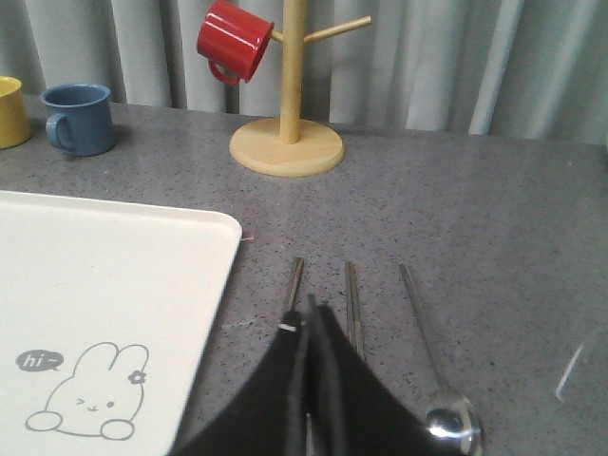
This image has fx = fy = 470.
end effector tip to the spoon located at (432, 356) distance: 26.3cm.
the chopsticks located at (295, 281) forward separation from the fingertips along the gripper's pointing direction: 26.1cm.
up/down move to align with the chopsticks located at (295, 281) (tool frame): Down 12.3cm.
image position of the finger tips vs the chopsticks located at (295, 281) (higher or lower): Lower.
